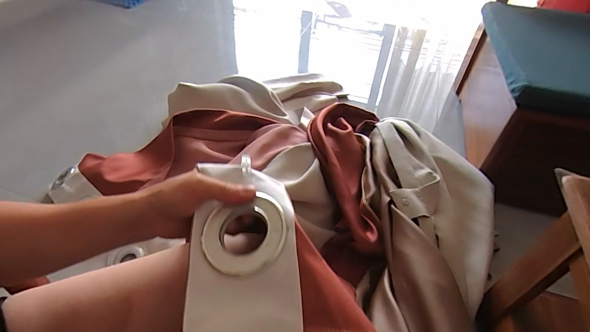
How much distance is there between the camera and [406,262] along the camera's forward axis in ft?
2.310

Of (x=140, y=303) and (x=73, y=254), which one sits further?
(x=140, y=303)

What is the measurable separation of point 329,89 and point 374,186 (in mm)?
691

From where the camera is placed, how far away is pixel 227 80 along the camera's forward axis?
1273 millimetres

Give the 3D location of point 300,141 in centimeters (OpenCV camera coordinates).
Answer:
(1.5, -7.4, 101.1)

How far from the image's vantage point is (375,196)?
0.842 metres

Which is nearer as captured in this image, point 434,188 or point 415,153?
point 434,188

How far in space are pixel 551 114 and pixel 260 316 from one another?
2.959 feet

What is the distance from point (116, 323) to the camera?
0.351 metres

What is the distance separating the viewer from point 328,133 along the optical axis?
3.437ft

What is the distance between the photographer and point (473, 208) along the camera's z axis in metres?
0.875

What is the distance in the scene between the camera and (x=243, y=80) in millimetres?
1252

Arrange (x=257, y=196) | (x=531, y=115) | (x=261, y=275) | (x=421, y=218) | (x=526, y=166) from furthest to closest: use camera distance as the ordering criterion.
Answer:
(x=526, y=166), (x=531, y=115), (x=421, y=218), (x=257, y=196), (x=261, y=275)

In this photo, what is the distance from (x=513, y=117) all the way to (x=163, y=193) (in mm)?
909

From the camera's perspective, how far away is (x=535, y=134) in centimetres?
88.4

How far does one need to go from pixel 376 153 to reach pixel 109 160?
0.796m

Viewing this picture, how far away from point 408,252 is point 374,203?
0.164 meters

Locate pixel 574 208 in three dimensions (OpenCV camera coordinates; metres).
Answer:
(0.422, 0.064, 0.509)

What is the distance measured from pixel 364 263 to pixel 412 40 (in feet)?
6.270

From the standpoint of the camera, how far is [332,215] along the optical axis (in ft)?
2.944

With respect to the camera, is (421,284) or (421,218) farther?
(421,218)

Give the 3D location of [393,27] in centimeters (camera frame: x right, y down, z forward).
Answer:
(63.9, -90.0, 219.4)

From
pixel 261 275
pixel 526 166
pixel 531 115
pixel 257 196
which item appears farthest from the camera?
pixel 526 166
